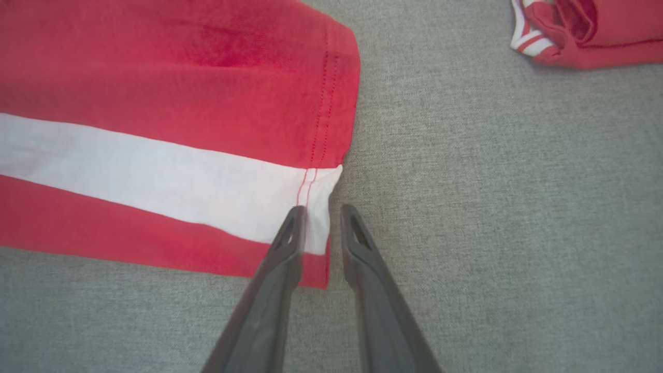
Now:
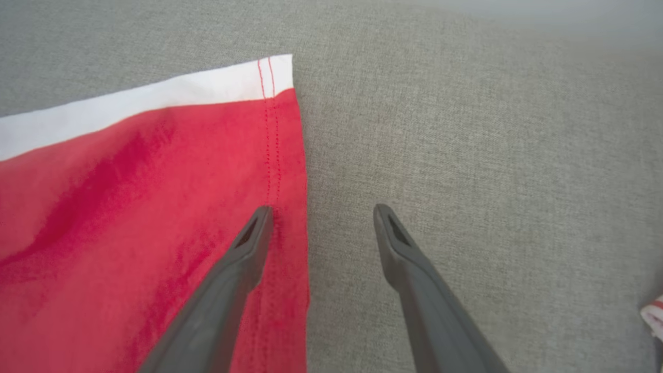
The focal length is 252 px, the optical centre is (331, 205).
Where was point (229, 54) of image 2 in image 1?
out of view
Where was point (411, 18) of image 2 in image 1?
out of view
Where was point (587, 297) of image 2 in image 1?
out of view
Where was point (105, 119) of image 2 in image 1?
out of view
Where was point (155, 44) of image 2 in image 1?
out of view
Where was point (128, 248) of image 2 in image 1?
out of view
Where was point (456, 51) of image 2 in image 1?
out of view
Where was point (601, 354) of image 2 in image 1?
out of view
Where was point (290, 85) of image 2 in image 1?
out of view
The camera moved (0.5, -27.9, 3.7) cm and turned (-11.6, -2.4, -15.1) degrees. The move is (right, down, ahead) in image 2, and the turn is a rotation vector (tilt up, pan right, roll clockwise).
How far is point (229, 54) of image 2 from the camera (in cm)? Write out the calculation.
Same point in image 1: out of view, so can't triangulate
Depth by eye ≈ 15.1 cm
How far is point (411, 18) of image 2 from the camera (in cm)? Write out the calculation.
Same point in image 1: out of view, so can't triangulate
Depth by eye ≈ 15.3 cm
